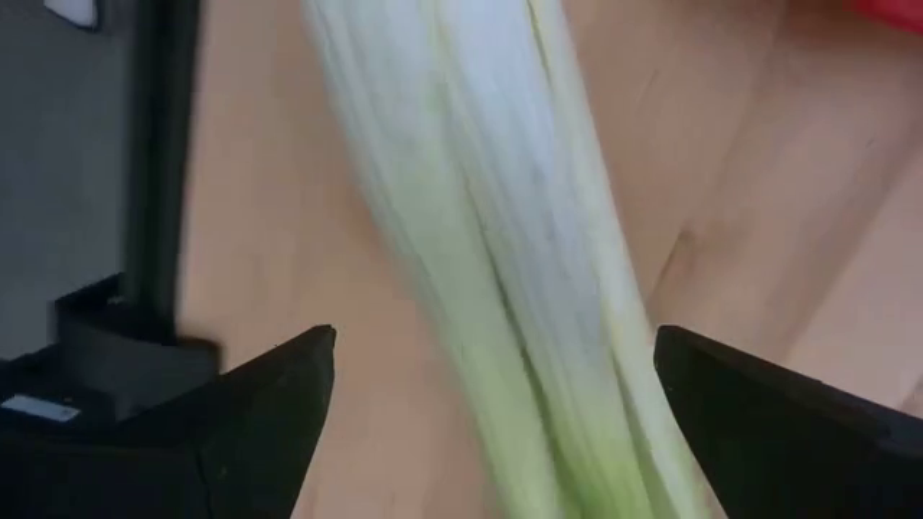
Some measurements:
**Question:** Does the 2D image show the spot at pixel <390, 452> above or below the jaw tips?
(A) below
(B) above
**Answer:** A

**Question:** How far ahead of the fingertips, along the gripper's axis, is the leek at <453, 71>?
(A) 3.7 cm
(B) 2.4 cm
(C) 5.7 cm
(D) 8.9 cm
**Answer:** A

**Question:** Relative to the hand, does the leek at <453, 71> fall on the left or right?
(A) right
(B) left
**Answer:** B

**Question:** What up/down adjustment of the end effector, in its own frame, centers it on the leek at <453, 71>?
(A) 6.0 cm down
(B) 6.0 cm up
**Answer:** B

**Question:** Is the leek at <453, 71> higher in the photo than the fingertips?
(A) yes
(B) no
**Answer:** A

